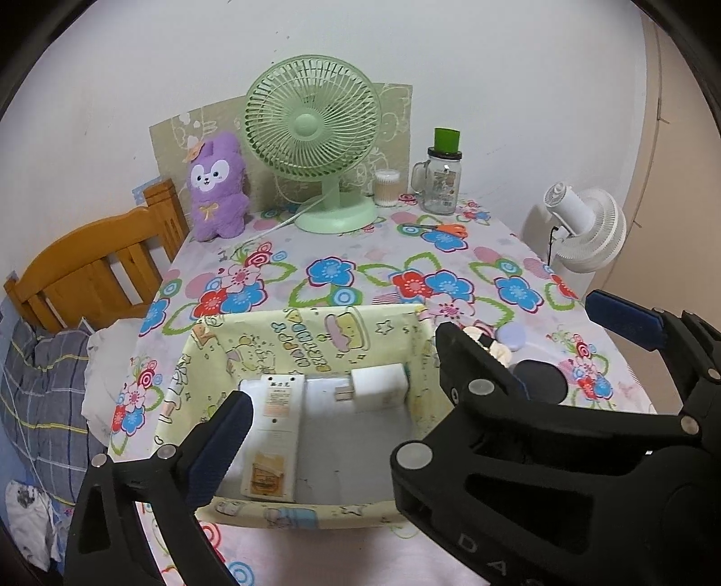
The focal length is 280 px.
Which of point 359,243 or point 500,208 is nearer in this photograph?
point 359,243

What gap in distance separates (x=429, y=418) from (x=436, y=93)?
665mm

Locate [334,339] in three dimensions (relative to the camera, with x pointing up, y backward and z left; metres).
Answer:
(-0.021, -0.230, 0.024)

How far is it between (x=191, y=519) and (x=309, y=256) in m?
0.429

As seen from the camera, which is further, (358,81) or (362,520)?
(358,81)

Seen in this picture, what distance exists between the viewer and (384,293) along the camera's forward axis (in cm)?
37.5

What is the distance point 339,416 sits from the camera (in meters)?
0.243

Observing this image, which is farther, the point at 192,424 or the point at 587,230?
the point at 587,230

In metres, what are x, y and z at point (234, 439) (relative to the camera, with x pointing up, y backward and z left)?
(-0.046, -0.088, 0.048)

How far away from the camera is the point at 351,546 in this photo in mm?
165

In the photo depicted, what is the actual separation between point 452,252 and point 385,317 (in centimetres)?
28.5

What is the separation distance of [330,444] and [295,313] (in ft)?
0.388

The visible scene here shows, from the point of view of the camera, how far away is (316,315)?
217mm

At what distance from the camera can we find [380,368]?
0.238 meters

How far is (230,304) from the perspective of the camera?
37.0 centimetres

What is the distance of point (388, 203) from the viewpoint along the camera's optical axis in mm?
581

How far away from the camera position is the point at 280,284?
0.392 m

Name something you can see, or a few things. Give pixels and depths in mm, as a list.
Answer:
- green desk fan (313, 144): 346 mm
- flowered table (361, 289): 382 mm
- purple plush (216, 185): 444 mm
- yellow cartoon-print box (311, 343): 234 mm
- white plug adapter (379, 388): 225 mm
- green cap (447, 140): 447 mm
